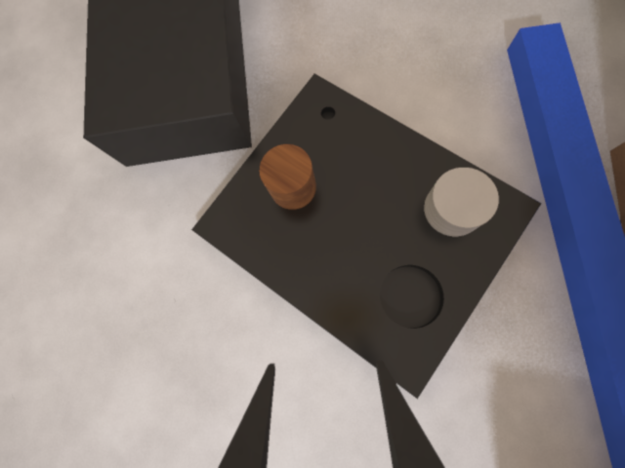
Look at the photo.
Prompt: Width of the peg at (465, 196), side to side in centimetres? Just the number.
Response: 3.4

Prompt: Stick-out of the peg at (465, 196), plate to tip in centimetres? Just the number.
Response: 2.2

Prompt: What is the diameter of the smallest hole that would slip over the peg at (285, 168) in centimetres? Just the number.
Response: 2.9

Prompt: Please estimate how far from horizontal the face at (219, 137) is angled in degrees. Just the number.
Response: 90

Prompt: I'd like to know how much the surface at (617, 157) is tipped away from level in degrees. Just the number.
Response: 90

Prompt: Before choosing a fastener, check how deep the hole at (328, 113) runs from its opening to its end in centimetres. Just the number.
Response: 0.6

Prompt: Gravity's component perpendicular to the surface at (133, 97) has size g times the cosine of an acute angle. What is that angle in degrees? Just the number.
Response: 0

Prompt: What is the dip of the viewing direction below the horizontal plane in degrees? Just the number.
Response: 76

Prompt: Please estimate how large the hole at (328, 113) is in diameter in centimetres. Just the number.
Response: 1.0

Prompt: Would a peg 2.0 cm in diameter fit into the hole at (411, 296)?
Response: Yes

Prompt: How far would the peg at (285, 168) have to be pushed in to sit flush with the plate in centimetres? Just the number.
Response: 3.0

